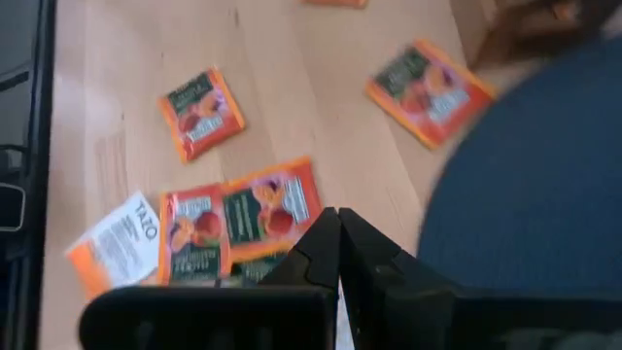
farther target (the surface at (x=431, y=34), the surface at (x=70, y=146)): The surface at (x=70, y=146)
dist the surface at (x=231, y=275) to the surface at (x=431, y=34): 25 cm
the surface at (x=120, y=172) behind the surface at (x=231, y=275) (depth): 6 cm
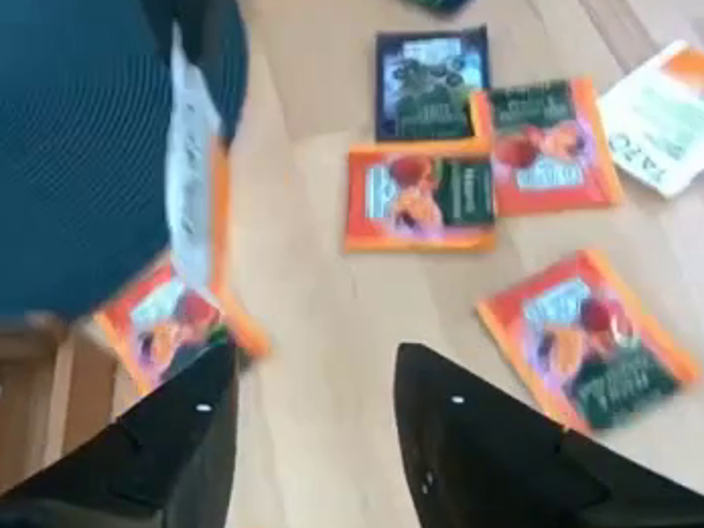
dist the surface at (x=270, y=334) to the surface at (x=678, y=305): 19 cm
